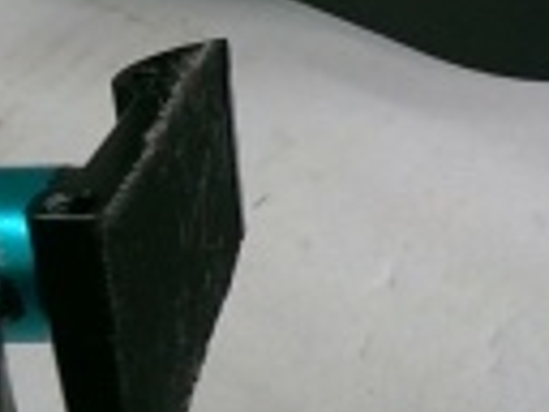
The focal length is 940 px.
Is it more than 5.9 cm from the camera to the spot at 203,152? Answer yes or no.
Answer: yes
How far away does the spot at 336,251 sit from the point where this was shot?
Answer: roughly 22.4 cm
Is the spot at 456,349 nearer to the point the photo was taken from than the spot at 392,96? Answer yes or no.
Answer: yes
